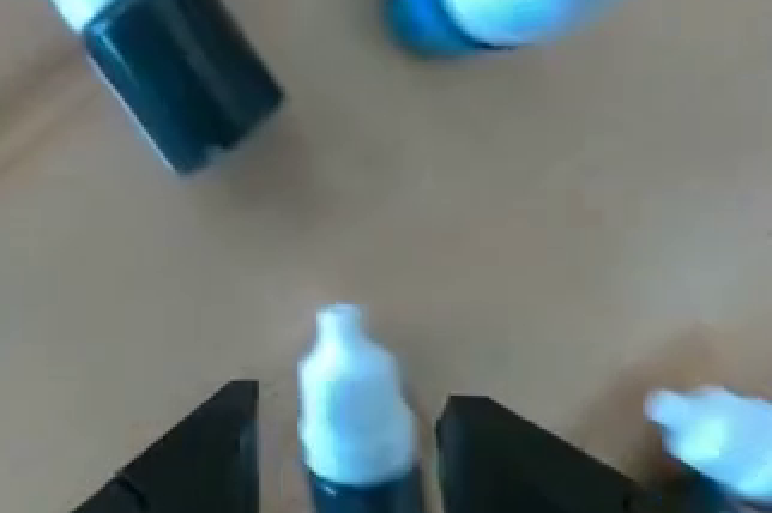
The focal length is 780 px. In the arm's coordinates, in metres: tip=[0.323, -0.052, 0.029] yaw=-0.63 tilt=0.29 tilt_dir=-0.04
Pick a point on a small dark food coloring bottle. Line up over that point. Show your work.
Small dark food coloring bottle: at (356, 415)
Spot straight below the gripper: (356, 417)
Offset right in the picture ≈ -0.002 m
Offset up in the picture ≈ 0.002 m
Picture right, in the arm's axes = (cos(yaw), sin(yaw)) = (cos(-0.63), sin(-0.63)) = (0.808, -0.589)
Picture up, in the arm's axes = (-sin(yaw), cos(yaw)) = (0.589, 0.808)
Move = offset right × picture right + offset up × picture up = -0.002 × (0.808, -0.589) + 0.002 × (0.589, 0.808) = (0.000, 0.003) m
Goal = tip + move = (0.323, -0.052) + (0.000, 0.003) = (0.323, -0.049) m
Length of the move = √(0.000² + 0.003²) = 0.003 m
Lined up before moving (within 0.02 m)? 0.003 < 0.02, so yes
